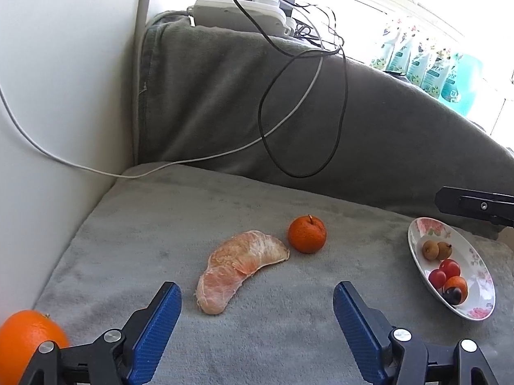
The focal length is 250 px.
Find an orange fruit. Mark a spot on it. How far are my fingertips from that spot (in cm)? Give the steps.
Where the fingertips would meet: at (257, 284), depth ≈ 13.1 cm
Orange fruit: at (306, 232), depth ≈ 25.1 cm
Ahead = object depth - fingertip depth = 25.1 - 13.1 = 12.0 cm
Right of the fingertips ≈ 5.0 cm
Down from the fingertips ≈ -2.2 cm
Total distance = √(ahead² + right² + down²) = √(12.0² + 5.0² + (-2.2)²) = 13.2 cm
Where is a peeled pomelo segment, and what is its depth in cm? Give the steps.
Pixel: (238, 257)
Edge pixels: (218, 247), (245, 279)
Size in the image = √((245 - 218)² + (279 - 247)²) = 42 px
Actual size ≈ 3.6 cm
Distance from the camera = focal length × actual size / size in the image = 250 × 3.6 / 42 = 21.4 cm
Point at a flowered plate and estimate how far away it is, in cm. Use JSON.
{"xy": [472, 261], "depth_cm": 28.1}
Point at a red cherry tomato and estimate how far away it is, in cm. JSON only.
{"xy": [451, 268], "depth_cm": 25.0}
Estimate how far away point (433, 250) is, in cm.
27.8
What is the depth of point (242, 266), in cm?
21.5
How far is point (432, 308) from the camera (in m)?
0.231
